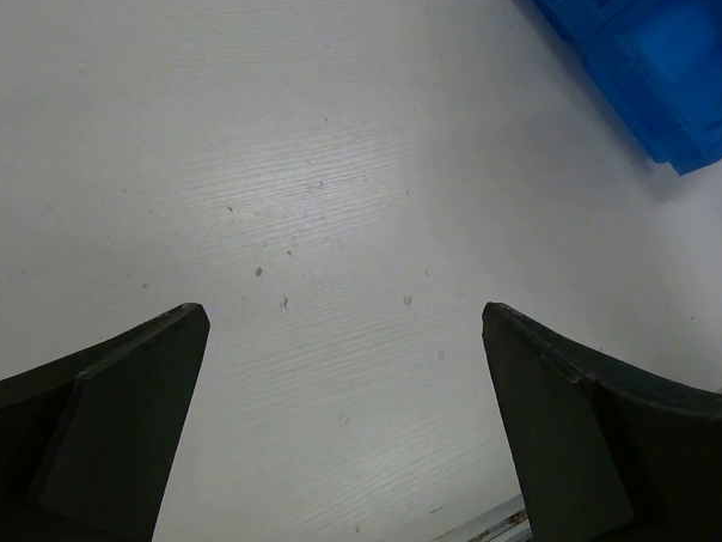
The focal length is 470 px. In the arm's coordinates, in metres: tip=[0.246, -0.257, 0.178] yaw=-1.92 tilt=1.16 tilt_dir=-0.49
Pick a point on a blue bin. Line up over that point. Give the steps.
Blue bin: at (668, 110)
Where the gripper would land: (271, 347)
Offset right in the picture ≈ 0.317 m
Offset up in the picture ≈ 0.199 m
Picture right, in the arm's axes = (cos(yaw), sin(yaw)) = (cos(-1.92), sin(-1.92)) = (-0.342, -0.940)
Picture up, in the arm's axes = (-sin(yaw), cos(yaw)) = (0.940, -0.342)
Move = offset right × picture right + offset up × picture up = 0.317 × (-0.342, -0.940) + 0.199 × (0.940, -0.342) = (0.079, -0.366) m
Target = tip + move = (0.246, -0.257) + (0.079, -0.366) = (0.325, -0.623) m
Distance to move = √(0.079² + (-0.366)²) = 0.374 m
Lined up to begin with (within 0.02 m)? 0.374 ≥ 0.02, so no
